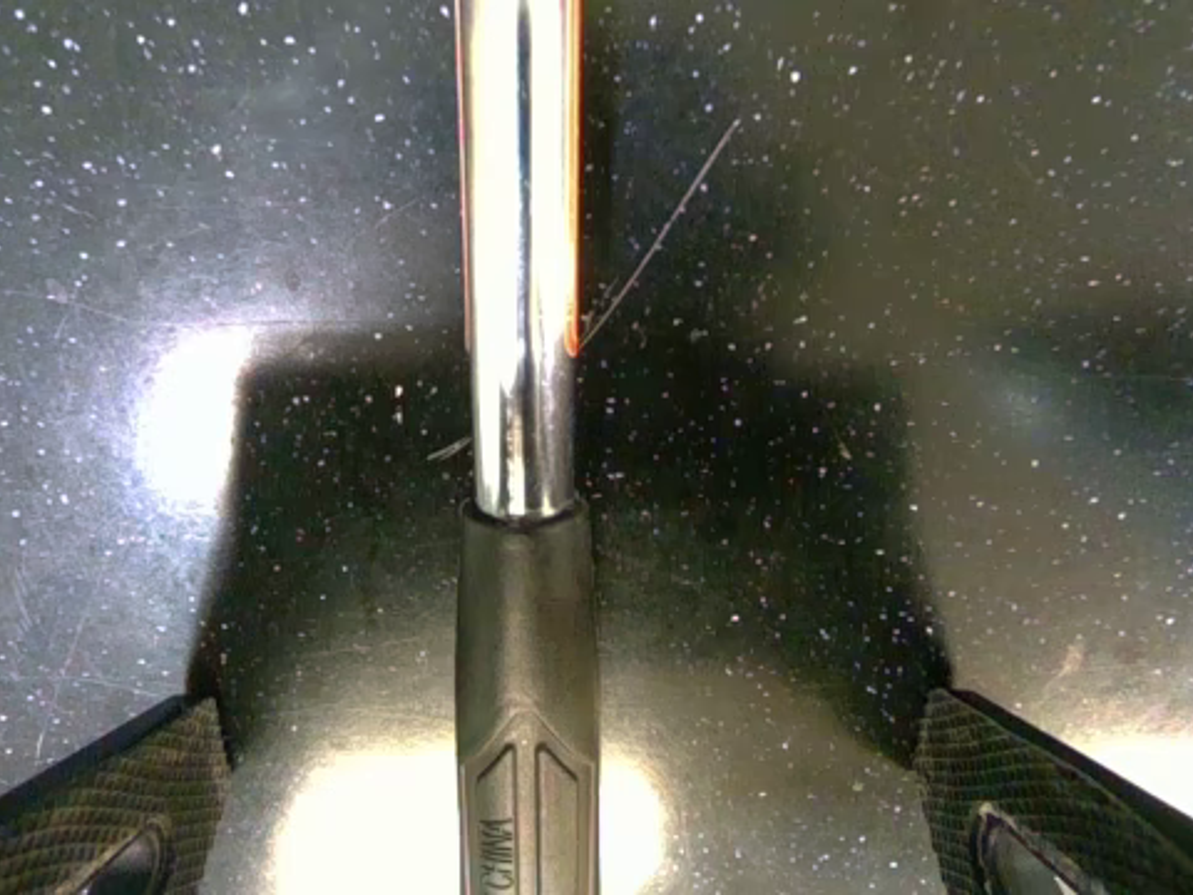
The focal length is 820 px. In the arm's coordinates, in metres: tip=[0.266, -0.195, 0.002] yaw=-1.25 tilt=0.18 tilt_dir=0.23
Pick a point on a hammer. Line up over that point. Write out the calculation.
Hammer: pixel (518, 299)
Where the gripper would land: (571, 705)
Offset right in the image ~ -0.005 m
Offset up in the image ~ 0.050 m
Image right, in the arm's axes = (cos(yaw), sin(yaw)) = (cos(-1.25), sin(-1.25)) = (0.315, -0.949)
Image up, in the arm's axes = (-sin(yaw), cos(yaw)) = (0.949, 0.315)
Move = offset right * image right + offset up * image up = -0.005 * (0.315, -0.949) + 0.050 * (0.949, 0.315) = (0.046, 0.020) m
New position = tip + move = (0.266, -0.195) + (0.046, 0.020) = (0.312, -0.175) m
Distance to move = sqrt(0.046**2 + 0.020**2) = 0.050 m
Lined up before the move (within 0.02 m)? 0.050 >= 0.02, so no
